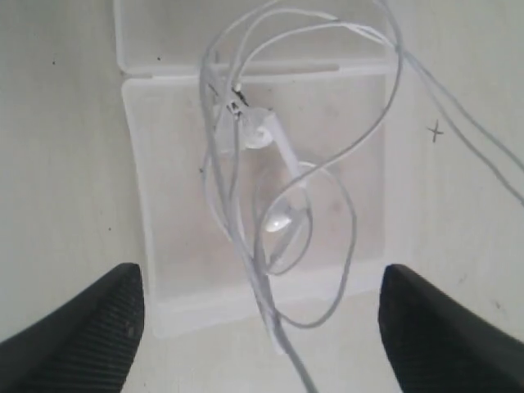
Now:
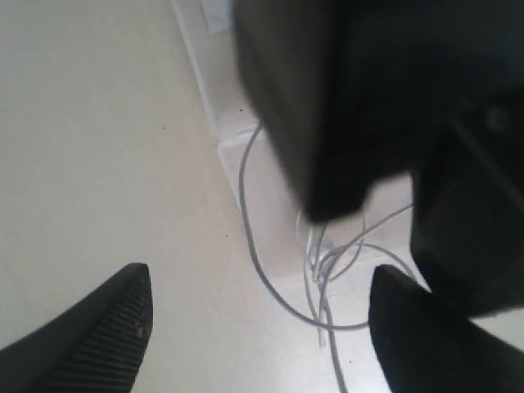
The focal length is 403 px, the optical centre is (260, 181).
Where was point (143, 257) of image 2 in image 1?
out of view
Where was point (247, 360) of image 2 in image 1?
out of view
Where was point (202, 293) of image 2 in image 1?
hidden
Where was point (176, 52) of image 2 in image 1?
out of view
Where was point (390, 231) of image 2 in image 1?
[309, 247]
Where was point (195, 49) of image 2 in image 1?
out of view
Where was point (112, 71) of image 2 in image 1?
out of view
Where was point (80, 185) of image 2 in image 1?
out of view
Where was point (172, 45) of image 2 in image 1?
out of view
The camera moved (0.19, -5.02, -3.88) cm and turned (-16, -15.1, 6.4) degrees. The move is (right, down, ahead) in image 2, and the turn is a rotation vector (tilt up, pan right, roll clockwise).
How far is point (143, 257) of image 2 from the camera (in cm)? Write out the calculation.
Same point in image 1: out of view, so can't triangulate
Depth ≈ 20.1 cm
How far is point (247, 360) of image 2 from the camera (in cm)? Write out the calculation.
Same point in image 1: out of view, so can't triangulate
Depth ≈ 23.6 cm
